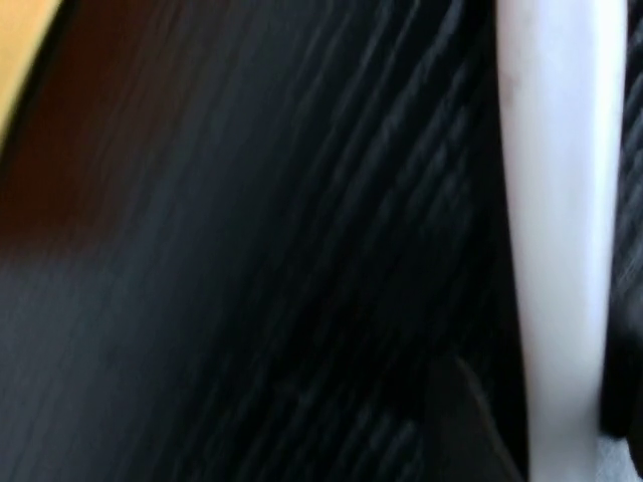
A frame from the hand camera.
the point at column 497, row 320 range from camera: 0.12 meters.
the point at column 175, row 433 range from camera: 0.14 meters.
the point at column 145, row 269 range from camera: 0.13 meters.
the point at column 207, row 395 range from camera: 0.14 meters.
the point at column 72, row 373 range from camera: 0.14 meters.
the point at column 33, row 277 range from camera: 0.14 meters.
depth at the point at column 82, row 333: 0.14 meters.
